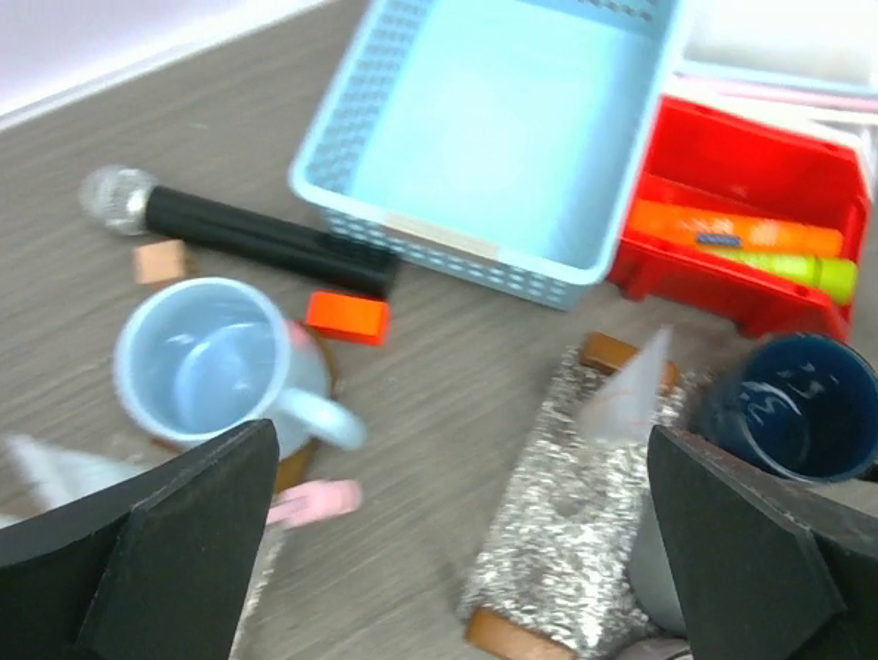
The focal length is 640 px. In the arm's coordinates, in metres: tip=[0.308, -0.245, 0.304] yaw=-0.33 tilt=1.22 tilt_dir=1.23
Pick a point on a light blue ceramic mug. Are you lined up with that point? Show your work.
Light blue ceramic mug: pixel (220, 366)
Spot straight below the gripper: (460, 535)
Gap right in the image ~ -0.158 m
Gap up in the image ~ 0.106 m
Image right, in the arm's axes = (cos(yaw), sin(yaw)) = (cos(-0.33), sin(-0.33)) = (0.946, -0.324)
Image up, in the arm's axes = (-sin(yaw), cos(yaw)) = (0.324, 0.946)
Move = gap right * image right + gap up * image up = -0.158 * (0.946, -0.324) + 0.106 * (0.324, 0.946) = (-0.115, 0.151) m
Goal = tip + move = (0.308, -0.245) + (-0.115, 0.151) = (0.193, -0.094) m
Distance to move = sqrt((-0.115)**2 + 0.151**2) = 0.190 m
Lined up (within 0.02 m)? 0.190 >= 0.02, so no
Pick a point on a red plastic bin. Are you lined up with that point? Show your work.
Red plastic bin: pixel (735, 166)
Spot straight below the gripper: (460, 535)
Gap right in the image ~ 0.202 m
Gap up in the image ~ 0.256 m
Image right, in the arm's axes = (cos(yaw), sin(yaw)) = (cos(-0.33), sin(-0.33)) = (0.946, -0.324)
Image up, in the arm's axes = (-sin(yaw), cos(yaw)) = (0.324, 0.946)
Move = gap right * image right + gap up * image up = 0.202 * (0.946, -0.324) + 0.256 * (0.324, 0.946) = (0.274, 0.177) m
Goal = tip + move = (0.308, -0.245) + (0.274, 0.177) = (0.582, -0.068) m
Distance to move = sqrt(0.274**2 + 0.177**2) = 0.326 m
Lined up (within 0.02 m)? 0.326 >= 0.02, so no
